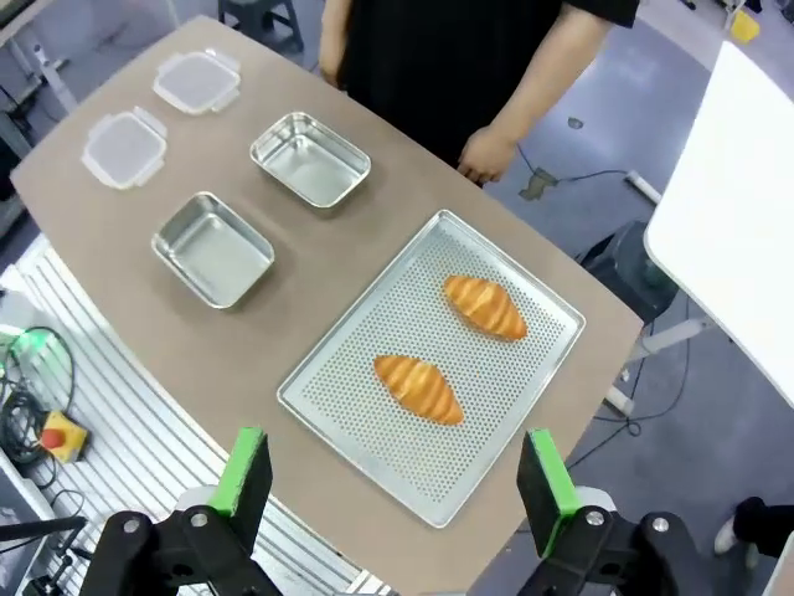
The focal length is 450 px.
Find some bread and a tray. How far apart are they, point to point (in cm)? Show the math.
Bread: pixel (414, 381), depth ≈ 60.6 cm
Tray: pixel (428, 465), depth ≈ 61.8 cm
Offset in the image plane ≈ 12.6 cm
Depth offset = 61.8 - 60.6 = 1.2 cm
Distance = √(offset in the image plane² + depth offset²) = √(12.6² + 1.2²) = 12.7 cm
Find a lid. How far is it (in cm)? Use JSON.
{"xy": [196, 81], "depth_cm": 78.2}
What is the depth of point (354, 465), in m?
0.606
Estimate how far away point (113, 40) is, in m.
1.969
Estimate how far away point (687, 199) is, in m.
0.817
